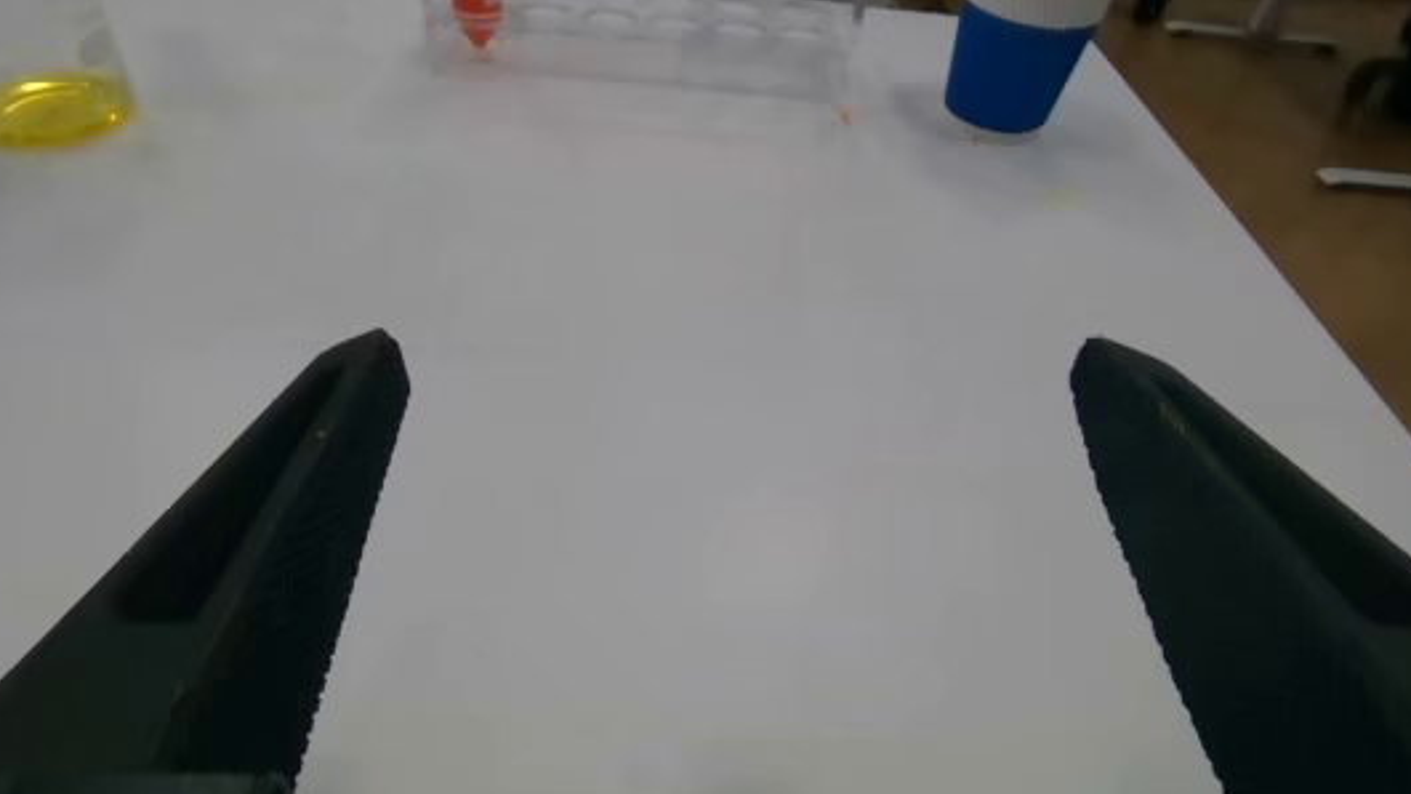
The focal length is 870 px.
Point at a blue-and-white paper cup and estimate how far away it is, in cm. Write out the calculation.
Position in the image: (1034, 14)
Edges: (959, 20), (1083, 51)
Span in pixels = √((1083 − 959)² + (51 − 20)²) = 128 px
Real span ≈ 6.5 cm
Distance from the camera = focal length × real span / span in pixels = 870 × 6.5 / 128 = 44.2 cm
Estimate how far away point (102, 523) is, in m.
0.264
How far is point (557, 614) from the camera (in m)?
0.256
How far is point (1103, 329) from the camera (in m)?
0.376
